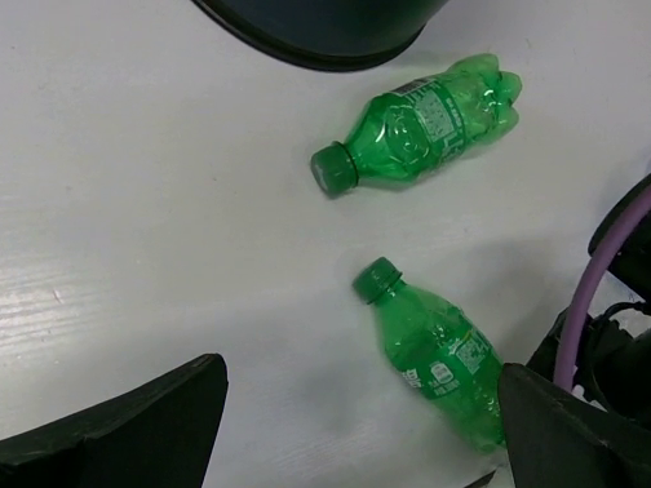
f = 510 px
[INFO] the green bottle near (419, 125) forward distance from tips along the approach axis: 220 mm
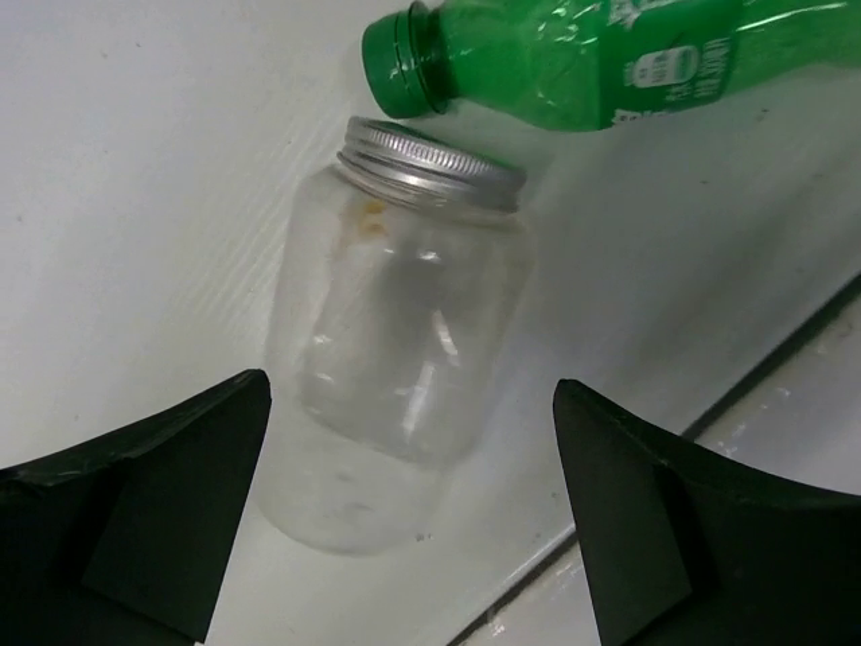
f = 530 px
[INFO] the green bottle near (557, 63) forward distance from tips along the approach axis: 54 mm
